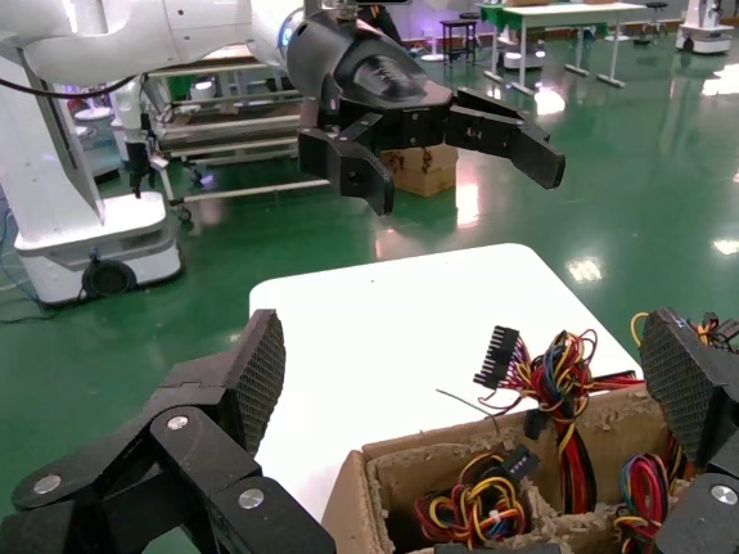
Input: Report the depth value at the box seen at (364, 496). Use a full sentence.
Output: The image puts the box seen at (364, 496) at a depth of 1.2 ft.
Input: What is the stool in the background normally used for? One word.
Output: Sitting
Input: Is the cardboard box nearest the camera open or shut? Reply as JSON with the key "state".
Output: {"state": "open"}
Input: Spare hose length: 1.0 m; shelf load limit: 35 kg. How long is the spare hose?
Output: The spare hose is 1.0 m long.
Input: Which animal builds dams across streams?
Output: The beaver
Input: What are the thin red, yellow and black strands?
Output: They are bundled electrical cables with connectors.
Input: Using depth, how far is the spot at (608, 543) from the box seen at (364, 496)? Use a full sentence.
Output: The segment joining the spot at (608, 543) and the box seen at (364, 496) has a length of 0.6 ft.
